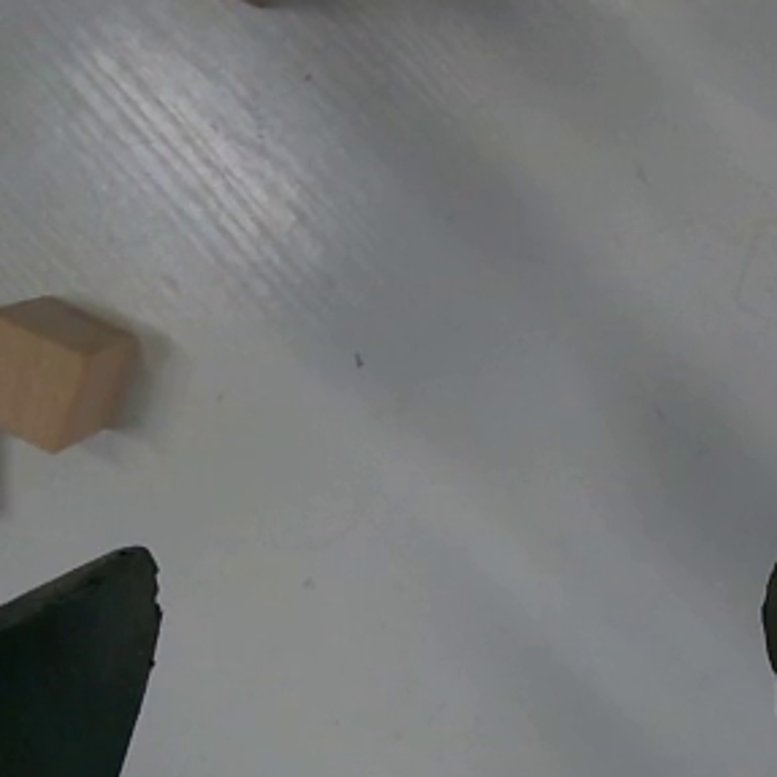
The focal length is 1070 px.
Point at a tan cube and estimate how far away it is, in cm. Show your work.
Location: (50, 369)
Endpoints: (18, 438), (76, 309)
Size in pixels = √((76 − 18)² + (438 − 309)²) = 141 px
Physical size ≈ 3.8 cm
Distance from the camera = focal length × physical size ÷ size in pixels = 1070 × 3.8 ÷ 141 = 28.8 cm
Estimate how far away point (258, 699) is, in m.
0.325
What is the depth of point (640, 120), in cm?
26.8
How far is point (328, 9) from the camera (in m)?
0.271
